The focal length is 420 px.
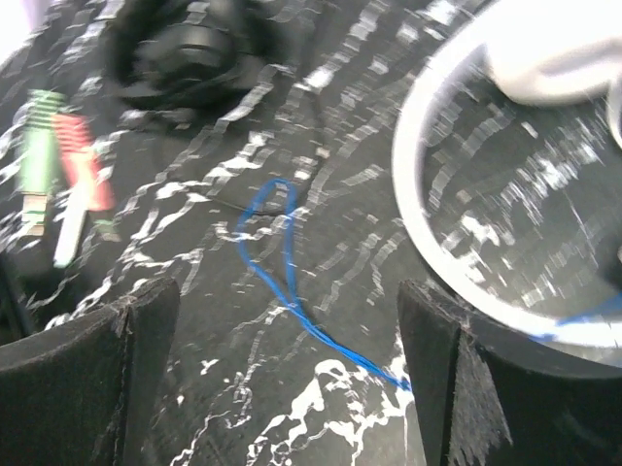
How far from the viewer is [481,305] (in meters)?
0.254

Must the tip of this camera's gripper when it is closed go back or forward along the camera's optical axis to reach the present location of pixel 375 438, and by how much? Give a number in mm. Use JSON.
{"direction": "forward", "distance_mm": 114}

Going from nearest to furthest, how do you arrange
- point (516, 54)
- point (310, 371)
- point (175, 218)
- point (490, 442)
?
1. point (490, 442)
2. point (516, 54)
3. point (310, 371)
4. point (175, 218)

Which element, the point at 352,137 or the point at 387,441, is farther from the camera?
the point at 352,137

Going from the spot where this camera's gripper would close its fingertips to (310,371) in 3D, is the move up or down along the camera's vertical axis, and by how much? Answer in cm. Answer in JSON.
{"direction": "down", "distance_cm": 7.6}

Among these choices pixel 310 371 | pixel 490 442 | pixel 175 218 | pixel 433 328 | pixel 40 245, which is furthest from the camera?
pixel 40 245

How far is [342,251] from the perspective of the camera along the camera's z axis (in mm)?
305

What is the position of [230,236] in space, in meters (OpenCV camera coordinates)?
(-0.065, 0.003, 0.343)

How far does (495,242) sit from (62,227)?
38.9cm

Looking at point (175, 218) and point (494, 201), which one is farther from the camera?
point (175, 218)

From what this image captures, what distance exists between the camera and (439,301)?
11.6 centimetres

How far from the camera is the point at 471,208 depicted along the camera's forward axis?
280 millimetres

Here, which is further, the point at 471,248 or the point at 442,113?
the point at 442,113

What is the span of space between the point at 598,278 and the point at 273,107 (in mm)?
268

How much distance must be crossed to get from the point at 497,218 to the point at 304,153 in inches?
5.98

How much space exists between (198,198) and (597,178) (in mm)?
294

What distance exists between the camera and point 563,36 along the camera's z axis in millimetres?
222

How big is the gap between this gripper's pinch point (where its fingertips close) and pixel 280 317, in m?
0.165

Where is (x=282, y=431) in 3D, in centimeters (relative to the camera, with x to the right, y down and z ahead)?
(-2.0, 13.6, 28.5)

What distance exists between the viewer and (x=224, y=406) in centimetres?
30.5

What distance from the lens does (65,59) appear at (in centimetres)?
49.4

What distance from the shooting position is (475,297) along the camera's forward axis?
257 mm

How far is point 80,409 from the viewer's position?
83 mm

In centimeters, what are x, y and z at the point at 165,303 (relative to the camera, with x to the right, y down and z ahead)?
(-4.7, 2.3, 13.4)

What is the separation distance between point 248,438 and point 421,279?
0.164 m

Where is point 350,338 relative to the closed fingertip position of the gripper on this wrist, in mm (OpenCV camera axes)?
(36, 53, 137)

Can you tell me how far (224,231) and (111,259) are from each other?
0.120m
